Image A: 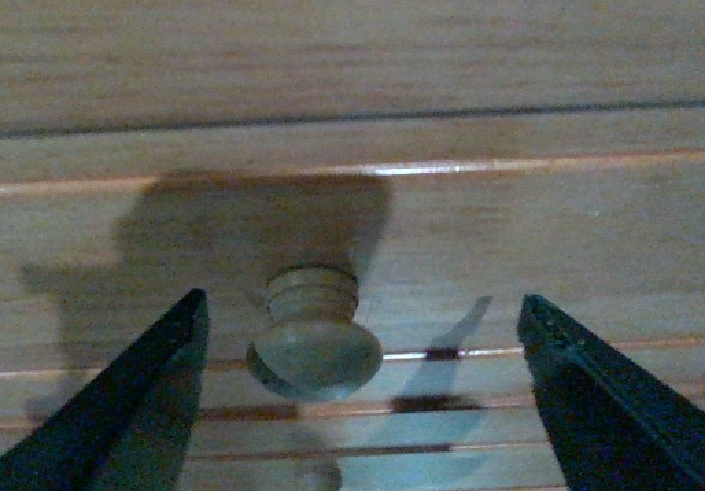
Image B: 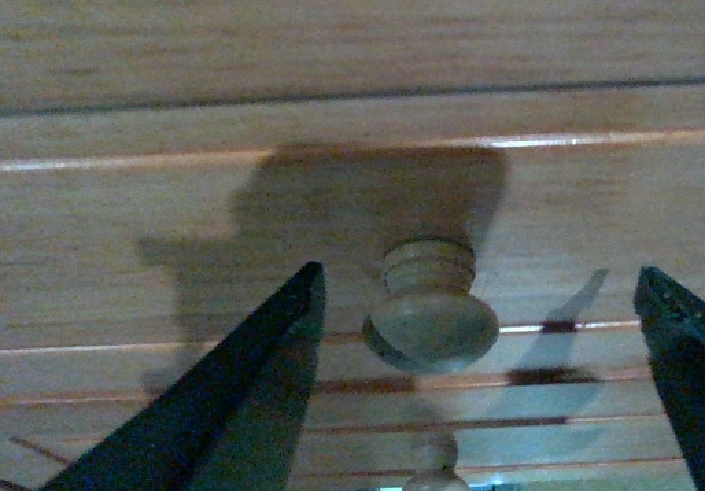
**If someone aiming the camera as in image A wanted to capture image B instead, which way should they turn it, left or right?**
Left

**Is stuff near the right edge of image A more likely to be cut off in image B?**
Yes

